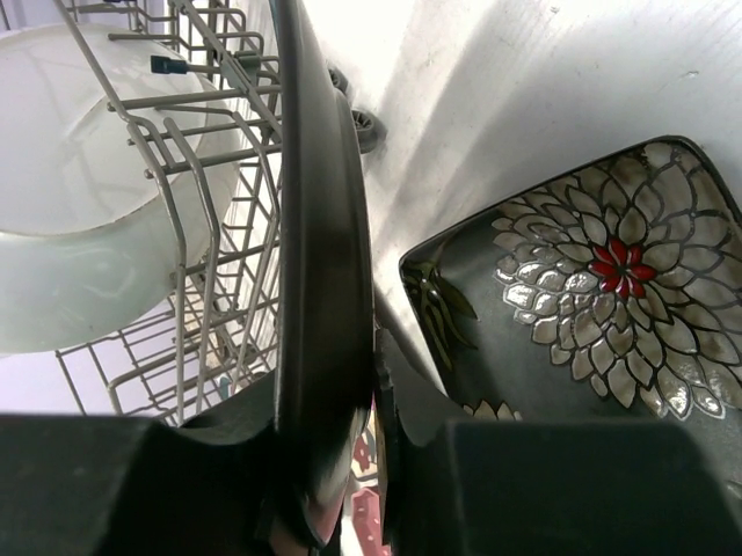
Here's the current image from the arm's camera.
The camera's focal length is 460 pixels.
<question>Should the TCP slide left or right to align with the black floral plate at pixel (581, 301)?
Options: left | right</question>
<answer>right</answer>
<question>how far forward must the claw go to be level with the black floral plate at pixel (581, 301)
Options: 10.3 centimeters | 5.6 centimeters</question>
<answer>5.6 centimeters</answer>
